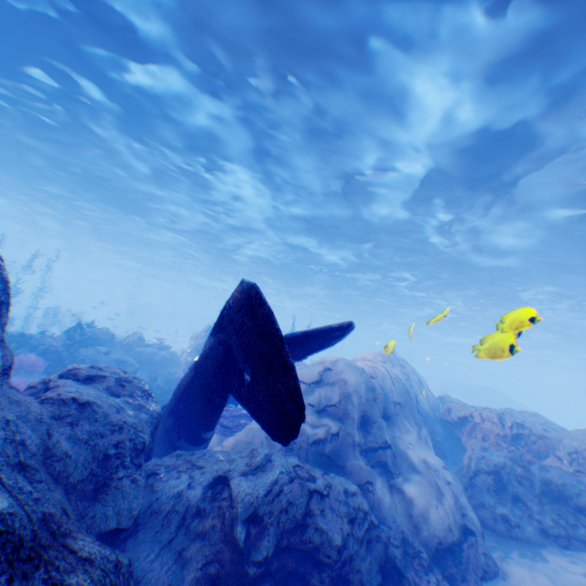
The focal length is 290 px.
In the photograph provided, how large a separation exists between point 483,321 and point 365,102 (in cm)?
3108

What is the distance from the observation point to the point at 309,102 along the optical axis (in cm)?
1069

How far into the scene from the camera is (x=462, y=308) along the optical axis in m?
29.8

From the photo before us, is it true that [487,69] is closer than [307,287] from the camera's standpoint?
Yes

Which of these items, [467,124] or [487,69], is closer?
[487,69]

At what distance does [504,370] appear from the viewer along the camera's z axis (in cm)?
6606

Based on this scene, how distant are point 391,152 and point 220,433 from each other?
12395 mm

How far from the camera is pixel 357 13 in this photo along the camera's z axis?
7789mm

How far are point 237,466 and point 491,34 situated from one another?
39.0 ft

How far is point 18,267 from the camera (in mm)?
76562

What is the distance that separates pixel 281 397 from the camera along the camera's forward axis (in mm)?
3160

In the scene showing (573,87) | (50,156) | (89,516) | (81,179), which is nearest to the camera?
(89,516)

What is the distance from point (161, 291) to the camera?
62969 mm

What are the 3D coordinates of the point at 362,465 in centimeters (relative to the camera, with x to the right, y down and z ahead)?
(169, 422, 717)

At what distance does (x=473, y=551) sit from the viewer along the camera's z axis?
674cm

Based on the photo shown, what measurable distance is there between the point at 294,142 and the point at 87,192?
18.5 metres

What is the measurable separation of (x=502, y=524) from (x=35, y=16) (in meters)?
21.1

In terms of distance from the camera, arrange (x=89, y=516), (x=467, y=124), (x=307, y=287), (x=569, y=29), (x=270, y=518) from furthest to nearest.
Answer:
(x=307, y=287) > (x=467, y=124) > (x=569, y=29) > (x=270, y=518) > (x=89, y=516)

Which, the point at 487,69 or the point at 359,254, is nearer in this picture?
the point at 487,69

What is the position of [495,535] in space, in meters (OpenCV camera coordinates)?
(5.41, 6.46, 7.82)

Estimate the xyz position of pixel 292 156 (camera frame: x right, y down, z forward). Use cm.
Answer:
(-2, -636, 1362)

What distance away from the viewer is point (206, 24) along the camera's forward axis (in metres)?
8.87

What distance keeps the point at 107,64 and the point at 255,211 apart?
33.4 ft
